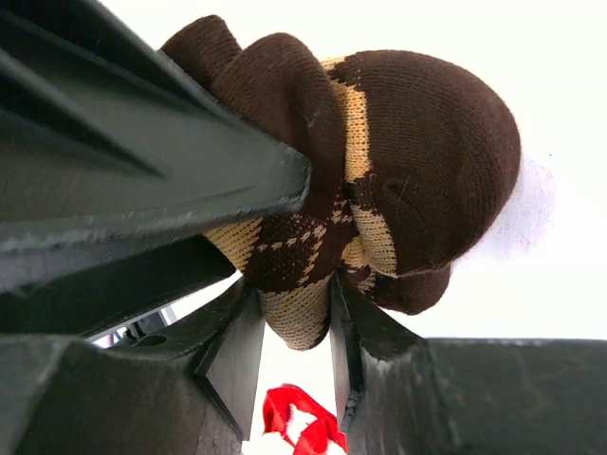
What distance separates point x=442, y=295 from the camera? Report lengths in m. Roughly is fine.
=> 0.14 m.
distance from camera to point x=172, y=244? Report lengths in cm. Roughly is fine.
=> 12 cm.
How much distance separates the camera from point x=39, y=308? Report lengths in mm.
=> 93 mm.
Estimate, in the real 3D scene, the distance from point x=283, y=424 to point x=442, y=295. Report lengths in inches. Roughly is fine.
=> 7 in.
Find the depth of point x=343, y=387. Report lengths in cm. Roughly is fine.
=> 9 cm.
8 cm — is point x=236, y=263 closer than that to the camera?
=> No.
